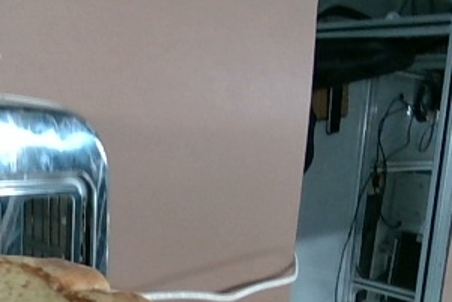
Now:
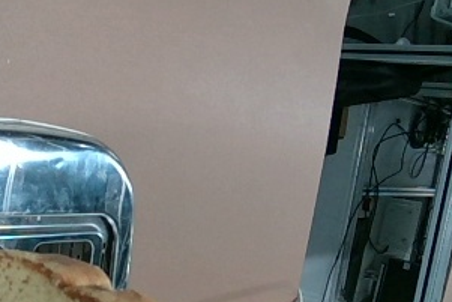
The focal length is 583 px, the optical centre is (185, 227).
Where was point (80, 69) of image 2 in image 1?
[66, 60]
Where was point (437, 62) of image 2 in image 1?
[425, 32]
